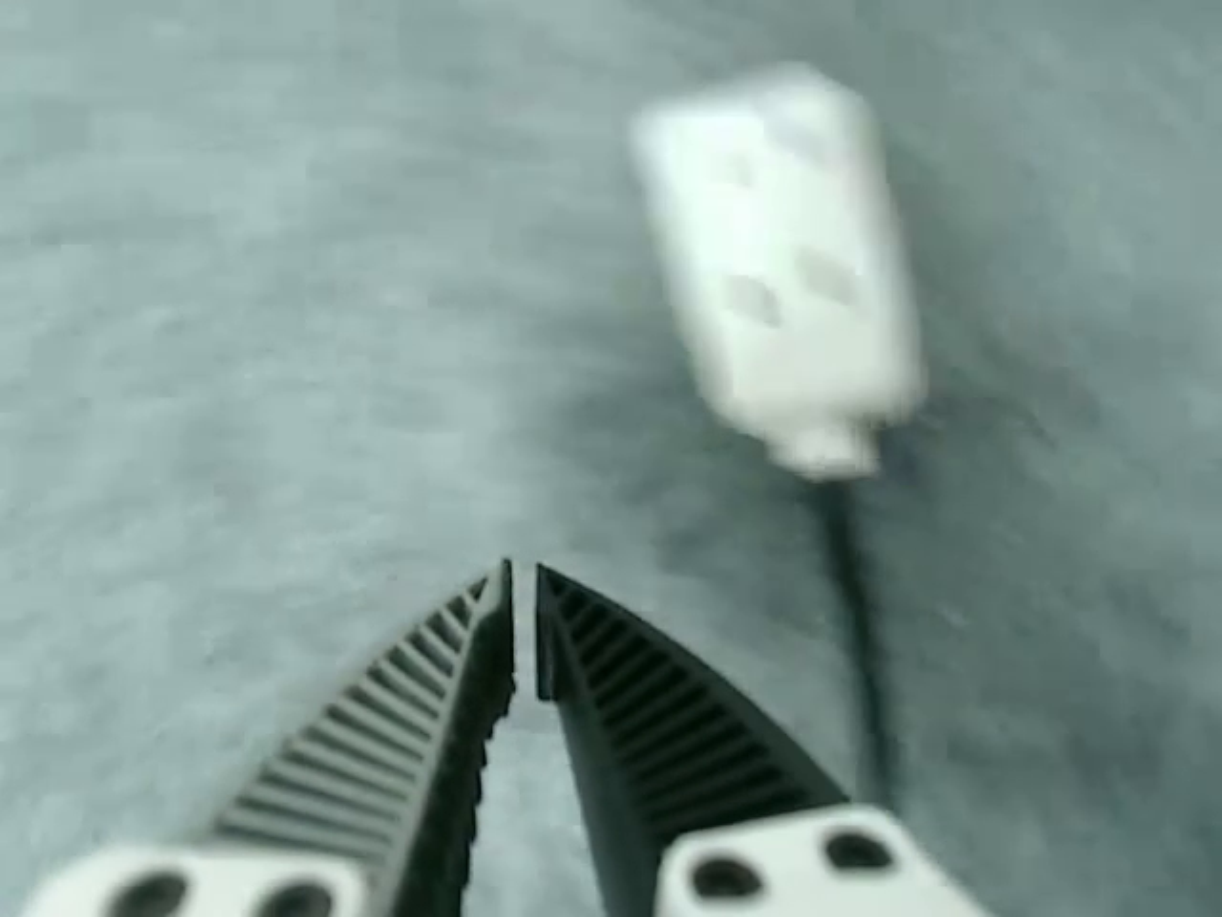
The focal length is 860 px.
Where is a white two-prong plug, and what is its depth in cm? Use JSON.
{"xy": [760, 167], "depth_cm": 13.0}
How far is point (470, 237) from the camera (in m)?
0.162
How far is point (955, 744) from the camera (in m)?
0.143
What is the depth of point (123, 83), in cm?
17.7
